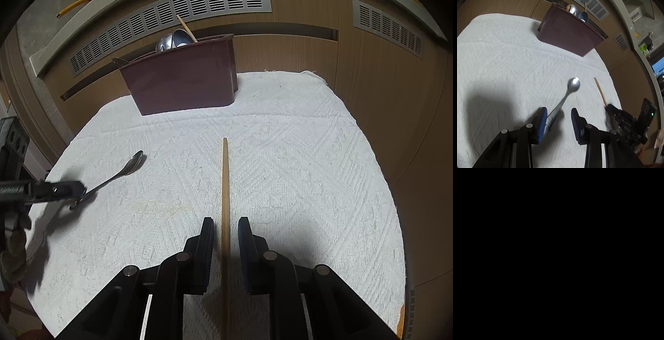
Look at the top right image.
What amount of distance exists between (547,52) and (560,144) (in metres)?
0.19

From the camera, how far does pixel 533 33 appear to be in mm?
204

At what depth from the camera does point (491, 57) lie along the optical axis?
0.11 metres

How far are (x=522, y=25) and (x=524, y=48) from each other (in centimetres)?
11.7

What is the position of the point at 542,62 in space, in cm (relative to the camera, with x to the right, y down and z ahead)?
(-3.6, -4.5, 17.0)

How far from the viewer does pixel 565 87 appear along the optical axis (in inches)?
6.82

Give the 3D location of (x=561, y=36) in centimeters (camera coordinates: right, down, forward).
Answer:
(0.4, -12.5, 20.0)

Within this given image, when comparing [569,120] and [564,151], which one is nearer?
[564,151]

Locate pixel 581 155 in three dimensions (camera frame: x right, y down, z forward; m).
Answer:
(0.041, 0.135, 0.116)

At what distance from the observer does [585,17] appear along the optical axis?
0.662ft

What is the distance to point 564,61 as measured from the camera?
21.5 cm

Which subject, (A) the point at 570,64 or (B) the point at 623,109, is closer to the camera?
(A) the point at 570,64

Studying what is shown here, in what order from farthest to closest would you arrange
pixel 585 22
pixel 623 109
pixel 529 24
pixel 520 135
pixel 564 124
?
1. pixel 623 109
2. pixel 529 24
3. pixel 585 22
4. pixel 564 124
5. pixel 520 135

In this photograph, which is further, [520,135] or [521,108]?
[521,108]

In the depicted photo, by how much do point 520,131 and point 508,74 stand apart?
0.301 feet

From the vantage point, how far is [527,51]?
161mm

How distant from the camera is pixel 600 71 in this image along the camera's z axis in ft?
1.08

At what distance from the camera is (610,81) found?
345 millimetres

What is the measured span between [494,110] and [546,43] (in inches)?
7.84

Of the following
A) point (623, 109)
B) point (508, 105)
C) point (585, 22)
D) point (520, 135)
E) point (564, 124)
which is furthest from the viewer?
point (623, 109)

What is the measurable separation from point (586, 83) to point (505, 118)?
0.20 m

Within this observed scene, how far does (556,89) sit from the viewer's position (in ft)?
0.52

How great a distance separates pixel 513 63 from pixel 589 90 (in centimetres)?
18.8
